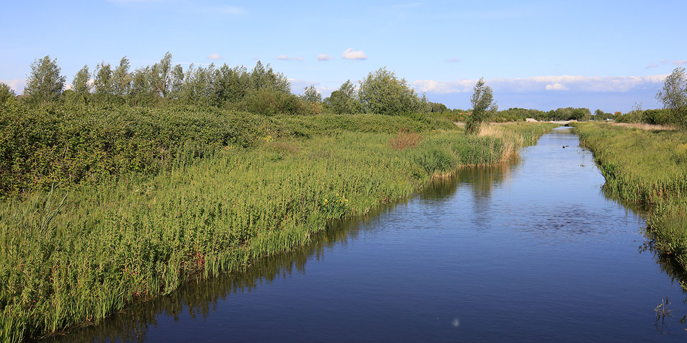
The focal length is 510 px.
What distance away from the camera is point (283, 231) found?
13453 mm

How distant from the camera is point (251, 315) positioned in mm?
9391

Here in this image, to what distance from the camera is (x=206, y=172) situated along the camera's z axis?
17.6 m

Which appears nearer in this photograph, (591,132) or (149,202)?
(149,202)

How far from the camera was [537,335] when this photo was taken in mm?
8523

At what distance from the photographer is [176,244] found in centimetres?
1030

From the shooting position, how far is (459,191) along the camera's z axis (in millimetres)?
24516

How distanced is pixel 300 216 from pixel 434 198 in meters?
9.36

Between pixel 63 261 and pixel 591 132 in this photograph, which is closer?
pixel 63 261

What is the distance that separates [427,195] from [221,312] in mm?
15148

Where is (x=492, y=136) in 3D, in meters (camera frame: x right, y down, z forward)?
(11.92, -2.82, 40.66)

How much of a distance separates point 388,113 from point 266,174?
49.5 m

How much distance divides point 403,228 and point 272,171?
17.7 ft

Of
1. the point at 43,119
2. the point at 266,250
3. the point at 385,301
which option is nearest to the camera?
the point at 385,301

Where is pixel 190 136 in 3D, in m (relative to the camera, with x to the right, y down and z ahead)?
(-6.60, -1.52, 21.98)

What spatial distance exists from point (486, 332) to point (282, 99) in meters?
44.7

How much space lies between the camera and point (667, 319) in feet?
30.1

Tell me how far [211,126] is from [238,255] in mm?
13641

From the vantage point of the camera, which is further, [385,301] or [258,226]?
[258,226]

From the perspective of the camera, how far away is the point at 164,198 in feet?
44.4

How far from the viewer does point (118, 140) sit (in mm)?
17812

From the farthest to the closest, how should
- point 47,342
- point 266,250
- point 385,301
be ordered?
point 266,250 → point 385,301 → point 47,342

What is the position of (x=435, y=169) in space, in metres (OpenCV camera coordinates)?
(5.17, -0.11, 28.61)
